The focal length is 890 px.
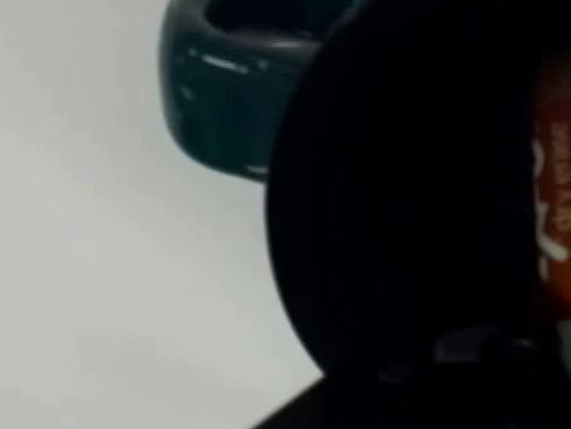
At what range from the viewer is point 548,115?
0.152 meters

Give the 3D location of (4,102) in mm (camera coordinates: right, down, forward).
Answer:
(-75, -31, 255)

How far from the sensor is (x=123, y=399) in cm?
30.8

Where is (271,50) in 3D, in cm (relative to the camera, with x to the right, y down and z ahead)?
(-0.2, -2.8, 15.2)

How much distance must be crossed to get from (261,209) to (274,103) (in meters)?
0.100

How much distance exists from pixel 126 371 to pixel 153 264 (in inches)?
1.89

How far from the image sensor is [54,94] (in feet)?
0.817

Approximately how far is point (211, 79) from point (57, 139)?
0.114 meters

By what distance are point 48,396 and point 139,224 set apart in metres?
0.088

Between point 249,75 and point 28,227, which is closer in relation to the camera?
point 249,75

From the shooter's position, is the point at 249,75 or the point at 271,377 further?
the point at 271,377

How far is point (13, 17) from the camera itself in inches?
9.43

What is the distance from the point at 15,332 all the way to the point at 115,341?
35 millimetres

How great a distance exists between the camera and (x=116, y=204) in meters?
0.264

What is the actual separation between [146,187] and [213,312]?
4.5 cm

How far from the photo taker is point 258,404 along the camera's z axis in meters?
0.293

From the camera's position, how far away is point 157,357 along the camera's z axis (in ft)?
0.961

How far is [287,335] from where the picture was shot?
0.273 m

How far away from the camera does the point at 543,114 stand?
153 mm

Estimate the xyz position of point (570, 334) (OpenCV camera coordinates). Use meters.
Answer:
(0.047, 0.020, 0.141)
